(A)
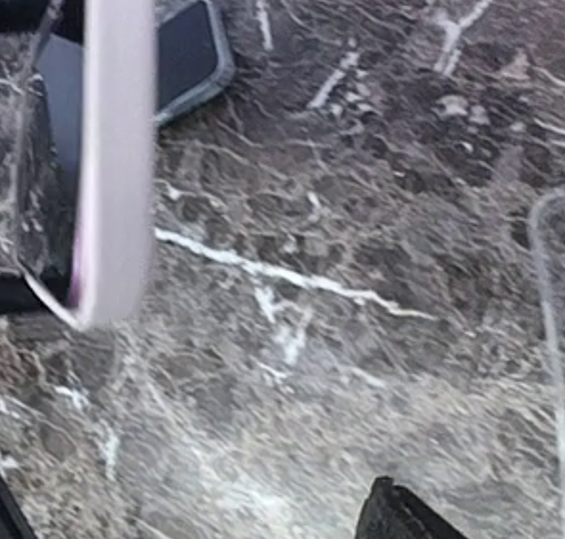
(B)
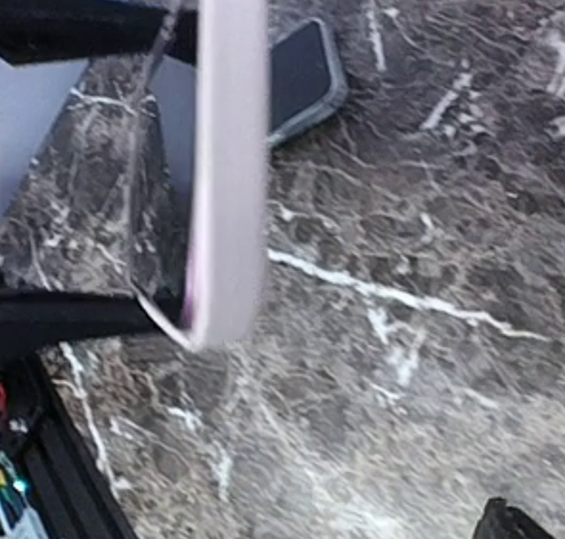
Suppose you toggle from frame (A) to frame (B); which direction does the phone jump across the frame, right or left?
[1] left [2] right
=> [2] right
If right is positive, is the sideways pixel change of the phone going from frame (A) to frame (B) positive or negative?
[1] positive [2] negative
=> [1] positive
